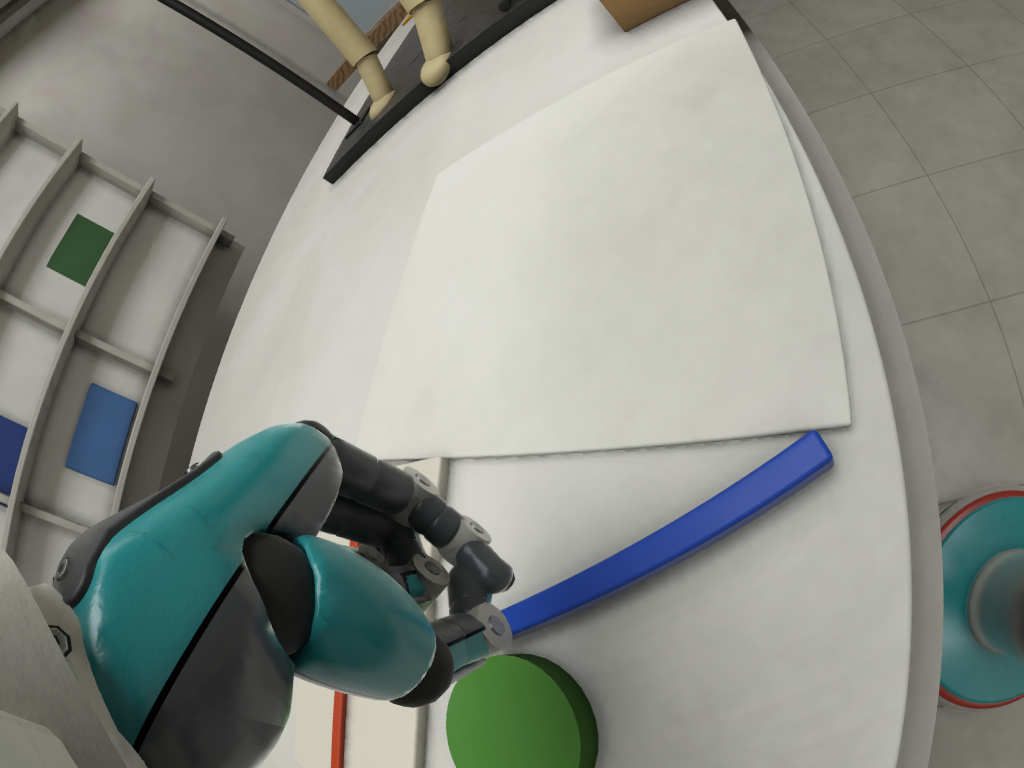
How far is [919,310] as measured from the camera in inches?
29.96

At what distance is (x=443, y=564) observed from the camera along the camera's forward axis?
223mm

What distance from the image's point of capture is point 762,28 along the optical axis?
4.455 feet

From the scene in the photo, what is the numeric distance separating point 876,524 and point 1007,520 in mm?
760

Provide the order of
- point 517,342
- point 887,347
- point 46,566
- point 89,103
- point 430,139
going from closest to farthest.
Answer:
point 887,347 < point 517,342 < point 430,139 < point 46,566 < point 89,103

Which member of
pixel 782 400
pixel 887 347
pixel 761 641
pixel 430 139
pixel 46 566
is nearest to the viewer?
pixel 761 641

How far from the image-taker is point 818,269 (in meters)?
0.145

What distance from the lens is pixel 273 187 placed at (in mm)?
2342

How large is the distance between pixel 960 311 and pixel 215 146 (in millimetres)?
3227

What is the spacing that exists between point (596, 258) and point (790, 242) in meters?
0.098

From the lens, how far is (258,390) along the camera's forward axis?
0.583 meters

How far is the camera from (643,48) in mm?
280

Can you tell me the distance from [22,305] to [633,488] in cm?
168.2

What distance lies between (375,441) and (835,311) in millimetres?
273

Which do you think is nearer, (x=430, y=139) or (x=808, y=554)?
(x=808, y=554)

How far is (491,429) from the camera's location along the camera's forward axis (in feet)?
0.762

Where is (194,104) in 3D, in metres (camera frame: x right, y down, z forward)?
(-1.851, -1.629, 1.960)

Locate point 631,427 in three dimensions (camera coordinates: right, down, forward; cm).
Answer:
(4.7, 1.7, 17.9)

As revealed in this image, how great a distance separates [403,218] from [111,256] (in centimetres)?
136.8

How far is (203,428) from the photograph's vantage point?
2.715ft

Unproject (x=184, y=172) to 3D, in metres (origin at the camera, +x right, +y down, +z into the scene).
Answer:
(-1.753, -1.132, 1.913)

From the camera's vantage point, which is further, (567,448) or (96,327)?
(96,327)

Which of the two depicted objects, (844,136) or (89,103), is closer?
(844,136)
